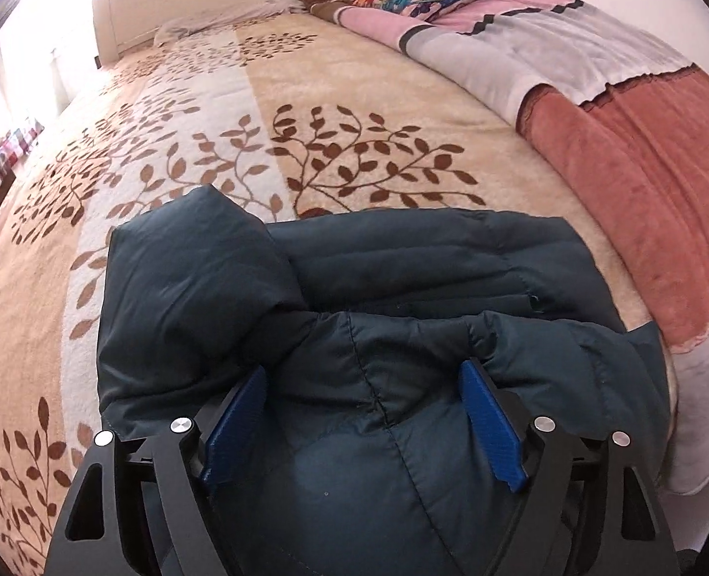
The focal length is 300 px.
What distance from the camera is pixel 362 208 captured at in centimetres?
24.4

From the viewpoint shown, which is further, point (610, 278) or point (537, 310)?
point (610, 278)

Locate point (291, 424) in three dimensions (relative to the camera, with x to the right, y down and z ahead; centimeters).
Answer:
(-2.5, 5.5, 10.9)

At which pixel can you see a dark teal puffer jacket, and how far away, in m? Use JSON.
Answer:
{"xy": [366, 296], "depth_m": 0.137}

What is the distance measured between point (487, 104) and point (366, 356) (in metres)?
0.455

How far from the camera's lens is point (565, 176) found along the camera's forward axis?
0.288 m

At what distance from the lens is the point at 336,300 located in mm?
137

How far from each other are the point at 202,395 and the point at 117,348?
44 millimetres

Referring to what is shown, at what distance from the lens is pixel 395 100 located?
359 mm

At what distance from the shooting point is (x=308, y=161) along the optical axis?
0.901 ft

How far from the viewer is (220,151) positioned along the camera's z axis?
28.7 centimetres

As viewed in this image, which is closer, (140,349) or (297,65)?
(140,349)

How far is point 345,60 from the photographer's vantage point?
455 mm

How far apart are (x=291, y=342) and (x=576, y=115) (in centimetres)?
41.7

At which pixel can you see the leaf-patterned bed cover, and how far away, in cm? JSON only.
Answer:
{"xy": [268, 124], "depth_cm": 31.3}

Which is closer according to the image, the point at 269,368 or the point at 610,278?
the point at 269,368

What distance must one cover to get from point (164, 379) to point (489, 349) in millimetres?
137

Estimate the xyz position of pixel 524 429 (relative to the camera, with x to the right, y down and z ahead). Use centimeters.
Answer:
(4.9, 4.1, 7.0)

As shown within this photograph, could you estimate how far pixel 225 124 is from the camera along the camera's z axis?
31.8cm
